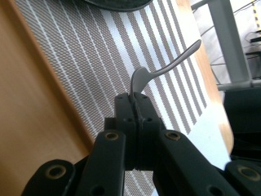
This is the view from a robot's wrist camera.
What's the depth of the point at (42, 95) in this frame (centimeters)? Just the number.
11.4
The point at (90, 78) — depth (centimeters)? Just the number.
14.6
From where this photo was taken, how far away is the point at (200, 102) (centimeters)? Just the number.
28.3
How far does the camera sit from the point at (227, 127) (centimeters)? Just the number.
35.5
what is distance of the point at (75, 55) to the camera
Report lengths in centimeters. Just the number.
13.8
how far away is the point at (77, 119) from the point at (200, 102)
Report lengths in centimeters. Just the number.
21.5
